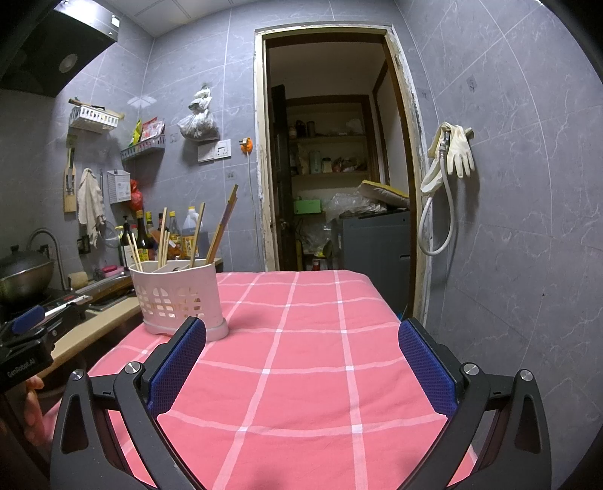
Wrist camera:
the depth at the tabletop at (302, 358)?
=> Approx. 29.6 centimeters
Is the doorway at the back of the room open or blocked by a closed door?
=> The doorway is open, and shelves can be seen through it.
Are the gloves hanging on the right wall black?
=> No, the gloves hanging there are whitish.
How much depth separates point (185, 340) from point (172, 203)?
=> Approx. 94.2 centimeters
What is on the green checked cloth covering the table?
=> The cloth is pink; a basket holding sticks is on it.
